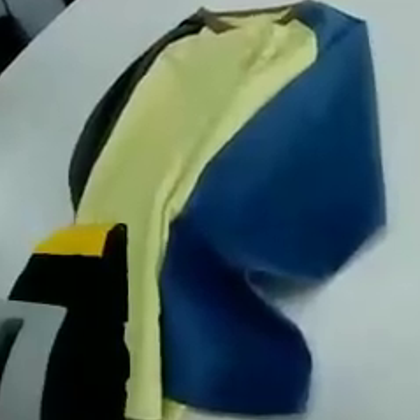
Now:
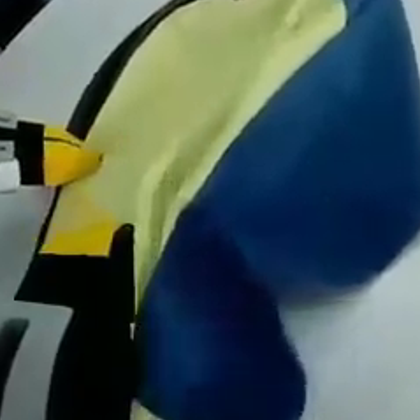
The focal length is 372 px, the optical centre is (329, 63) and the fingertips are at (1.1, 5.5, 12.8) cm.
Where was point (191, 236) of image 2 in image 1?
[182, 242]
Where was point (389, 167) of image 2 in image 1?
[348, 186]
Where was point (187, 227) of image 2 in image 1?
[178, 234]
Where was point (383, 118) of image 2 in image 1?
[344, 141]
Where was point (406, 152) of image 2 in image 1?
[365, 172]
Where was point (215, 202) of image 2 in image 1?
[200, 211]
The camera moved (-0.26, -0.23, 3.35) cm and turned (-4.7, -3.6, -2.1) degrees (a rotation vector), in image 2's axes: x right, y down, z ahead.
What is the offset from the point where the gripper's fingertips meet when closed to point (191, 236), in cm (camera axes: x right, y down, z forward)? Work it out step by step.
In image 1: (182, 242)
Lens distortion: too large to triangulate
Depth by eye ≈ 16.6 cm
Right of the camera ≈ -7.0 cm
Down from the camera ≈ 8.8 cm
Offset = (right, down, depth) − fingertips = (-7.0, 8.8, 16.6) − (1.1, 5.5, 12.8) = (-8.1, 3.3, 3.8) cm
Between the fingers? no
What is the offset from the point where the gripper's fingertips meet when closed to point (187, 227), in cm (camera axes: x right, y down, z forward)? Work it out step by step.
In image 1: (178, 234)
Lens distortion: too large to triangulate
Depth by eye ≈ 16.9 cm
Right of the camera ≈ -7.4 cm
Down from the camera ≈ 8.5 cm
Offset = (right, down, depth) − fingertips = (-7.4, 8.5, 16.9) − (1.1, 5.5, 12.8) = (-8.5, 3.0, 4.1) cm
Between the fingers? no
